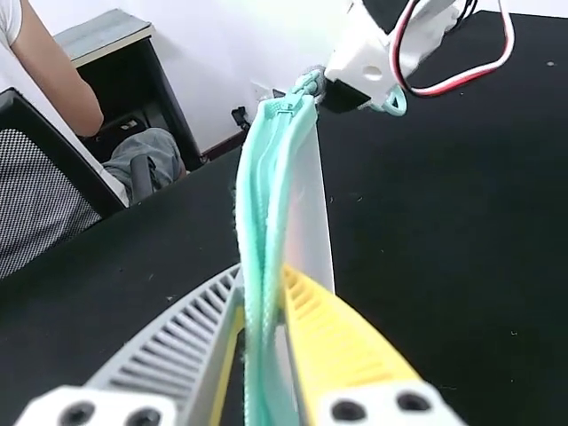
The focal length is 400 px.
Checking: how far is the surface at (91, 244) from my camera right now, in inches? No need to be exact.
19 inches.

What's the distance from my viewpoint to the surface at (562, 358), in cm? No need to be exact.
27 centimeters.

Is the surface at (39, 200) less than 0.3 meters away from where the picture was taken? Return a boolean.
False

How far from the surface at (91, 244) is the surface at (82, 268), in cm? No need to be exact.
4 centimeters.

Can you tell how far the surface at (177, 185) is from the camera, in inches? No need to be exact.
20 inches.

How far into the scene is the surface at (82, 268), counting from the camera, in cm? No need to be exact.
45 centimeters.

